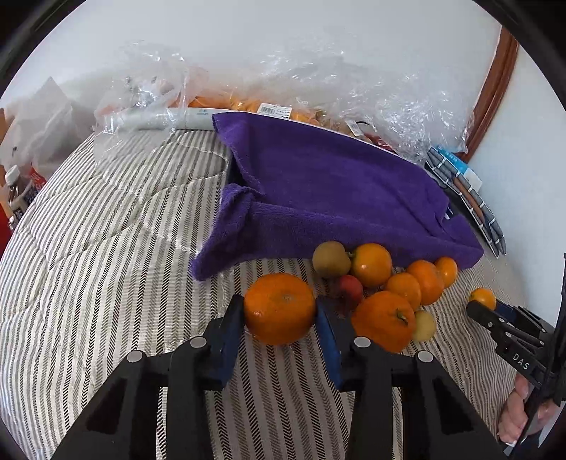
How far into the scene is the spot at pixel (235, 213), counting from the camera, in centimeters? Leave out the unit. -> 11.6
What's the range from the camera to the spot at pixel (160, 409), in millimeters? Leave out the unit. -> 74
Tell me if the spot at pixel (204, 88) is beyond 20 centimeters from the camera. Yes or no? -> yes
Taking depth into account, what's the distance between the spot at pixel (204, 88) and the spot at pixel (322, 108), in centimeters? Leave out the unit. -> 23.0
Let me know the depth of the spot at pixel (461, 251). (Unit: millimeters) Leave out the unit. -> 182
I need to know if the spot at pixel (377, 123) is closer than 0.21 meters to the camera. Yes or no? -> no
